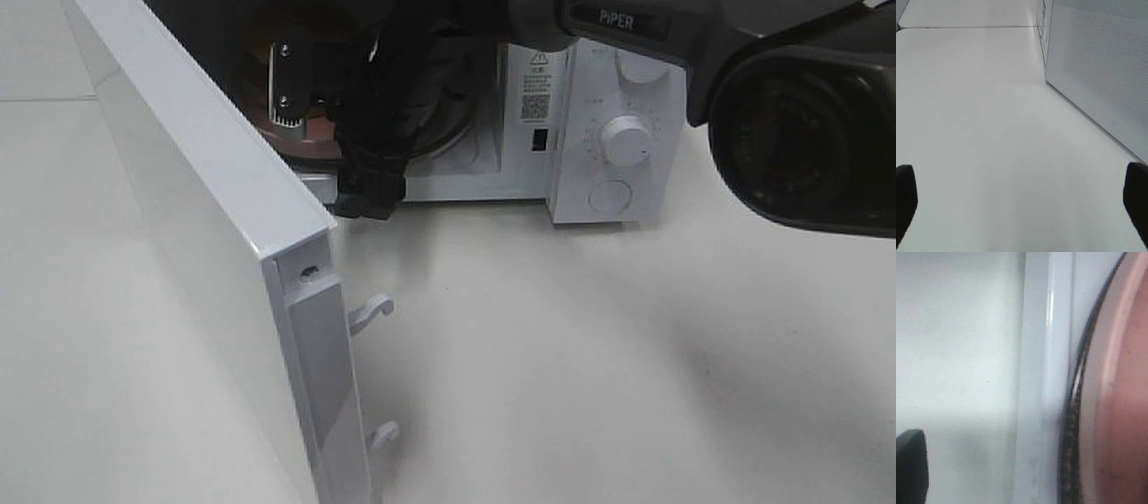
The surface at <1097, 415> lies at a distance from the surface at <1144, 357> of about 0.036 m.
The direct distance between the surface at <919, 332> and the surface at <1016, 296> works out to 0.042 m.
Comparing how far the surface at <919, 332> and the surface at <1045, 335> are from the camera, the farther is the surface at <919, 332>.
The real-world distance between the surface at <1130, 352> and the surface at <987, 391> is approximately 0.068 m.
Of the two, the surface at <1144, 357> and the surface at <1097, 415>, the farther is the surface at <1144, 357>.
